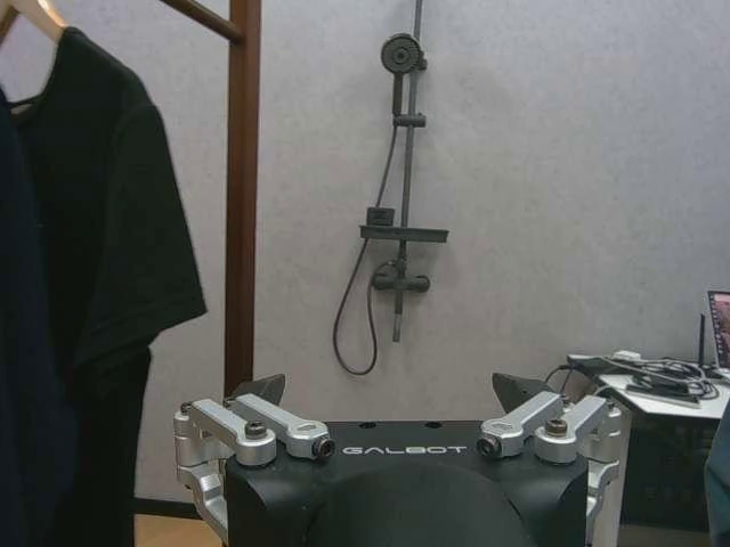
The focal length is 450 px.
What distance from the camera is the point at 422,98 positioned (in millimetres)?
1483

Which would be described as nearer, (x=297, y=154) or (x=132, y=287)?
(x=132, y=287)

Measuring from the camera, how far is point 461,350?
5.083ft

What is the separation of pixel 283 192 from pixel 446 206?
55.9 centimetres

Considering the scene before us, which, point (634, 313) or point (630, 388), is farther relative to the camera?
point (634, 313)

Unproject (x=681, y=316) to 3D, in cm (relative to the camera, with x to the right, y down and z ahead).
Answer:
(104.7, 12.3, 147.9)

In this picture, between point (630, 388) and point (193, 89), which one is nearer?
point (630, 388)

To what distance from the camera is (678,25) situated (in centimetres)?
139.8

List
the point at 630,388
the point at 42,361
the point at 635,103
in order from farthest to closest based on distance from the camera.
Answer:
the point at 635,103
the point at 630,388
the point at 42,361

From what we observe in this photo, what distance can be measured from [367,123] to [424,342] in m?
0.77

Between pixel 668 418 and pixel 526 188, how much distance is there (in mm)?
798

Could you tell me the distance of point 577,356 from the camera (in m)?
1.48

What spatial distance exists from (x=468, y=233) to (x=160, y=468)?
4.680 feet

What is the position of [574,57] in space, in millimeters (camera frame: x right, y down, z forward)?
(668, -716, 1432)

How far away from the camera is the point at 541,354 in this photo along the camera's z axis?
1.53m

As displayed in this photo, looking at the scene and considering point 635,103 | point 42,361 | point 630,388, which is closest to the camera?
point 42,361

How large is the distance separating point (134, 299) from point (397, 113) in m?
1.23

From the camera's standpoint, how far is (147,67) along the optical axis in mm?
1546

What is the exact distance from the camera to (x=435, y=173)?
1.50 m

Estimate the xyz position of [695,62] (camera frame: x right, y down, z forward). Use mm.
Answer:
(1037, -688, 1404)

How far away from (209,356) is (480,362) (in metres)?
0.97

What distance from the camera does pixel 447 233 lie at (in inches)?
56.33

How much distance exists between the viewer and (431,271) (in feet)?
5.03
